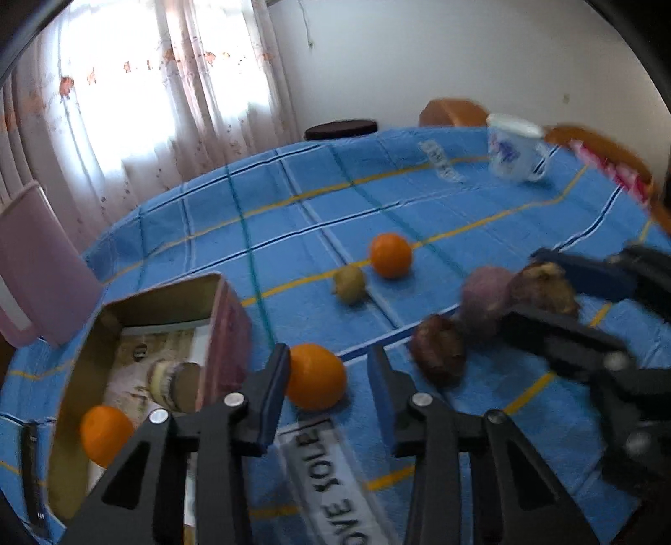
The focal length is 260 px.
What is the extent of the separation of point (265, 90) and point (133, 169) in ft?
4.418

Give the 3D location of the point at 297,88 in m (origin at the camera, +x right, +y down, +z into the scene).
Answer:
(-0.294, -1.888, 1.889)

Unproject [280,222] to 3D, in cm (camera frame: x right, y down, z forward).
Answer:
(-5.6, -7.6, 29.2)

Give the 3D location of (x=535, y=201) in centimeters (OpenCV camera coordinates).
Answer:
(28.9, -11.8, 25.5)

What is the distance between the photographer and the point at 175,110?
2.894ft

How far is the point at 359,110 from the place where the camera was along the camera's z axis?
1966 mm

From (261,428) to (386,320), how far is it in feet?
0.394

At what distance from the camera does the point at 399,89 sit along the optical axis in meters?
1.737

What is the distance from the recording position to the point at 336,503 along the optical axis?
9.2cm

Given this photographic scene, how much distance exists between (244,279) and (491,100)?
267.7 cm

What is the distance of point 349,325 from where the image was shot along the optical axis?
17.3 cm

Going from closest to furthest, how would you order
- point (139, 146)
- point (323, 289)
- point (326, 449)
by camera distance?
point (326, 449)
point (323, 289)
point (139, 146)

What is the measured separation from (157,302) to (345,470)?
0.600 ft

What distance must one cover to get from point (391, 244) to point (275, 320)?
103 millimetres

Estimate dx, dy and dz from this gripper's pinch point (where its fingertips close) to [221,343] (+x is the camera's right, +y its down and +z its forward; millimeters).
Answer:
(-60, -3, 2)

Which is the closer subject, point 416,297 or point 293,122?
point 416,297

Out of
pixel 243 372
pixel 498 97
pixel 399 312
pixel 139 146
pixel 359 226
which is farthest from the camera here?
pixel 498 97

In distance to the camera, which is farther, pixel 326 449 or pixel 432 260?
pixel 432 260

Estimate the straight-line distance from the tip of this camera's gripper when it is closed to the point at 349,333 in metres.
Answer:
0.041

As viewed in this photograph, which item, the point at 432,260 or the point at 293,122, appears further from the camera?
the point at 293,122

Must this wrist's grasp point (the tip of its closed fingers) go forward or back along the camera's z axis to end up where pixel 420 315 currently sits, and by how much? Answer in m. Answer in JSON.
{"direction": "forward", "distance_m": 0.038}

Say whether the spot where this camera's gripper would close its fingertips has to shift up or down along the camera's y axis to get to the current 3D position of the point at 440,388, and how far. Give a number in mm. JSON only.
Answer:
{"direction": "down", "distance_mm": 24}

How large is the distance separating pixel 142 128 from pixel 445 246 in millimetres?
1279

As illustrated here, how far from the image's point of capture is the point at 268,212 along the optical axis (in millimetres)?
315

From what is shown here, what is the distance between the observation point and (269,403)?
7.9 centimetres

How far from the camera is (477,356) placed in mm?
137

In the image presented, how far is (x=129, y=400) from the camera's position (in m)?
0.144
